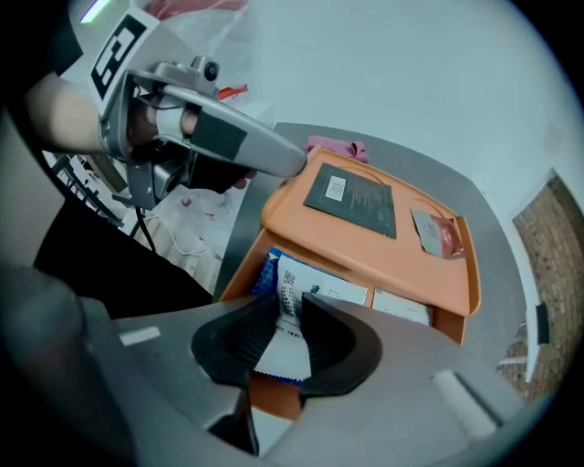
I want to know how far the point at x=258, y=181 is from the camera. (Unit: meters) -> about 0.239 m
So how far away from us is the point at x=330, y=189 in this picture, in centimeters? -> about 13.4 cm
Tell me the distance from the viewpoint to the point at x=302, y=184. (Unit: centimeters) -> about 13.5 cm
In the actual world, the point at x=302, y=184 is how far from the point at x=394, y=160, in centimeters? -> about 39.3 cm
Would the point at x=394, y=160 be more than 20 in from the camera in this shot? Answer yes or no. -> no
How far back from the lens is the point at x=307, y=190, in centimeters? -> about 13.2 cm
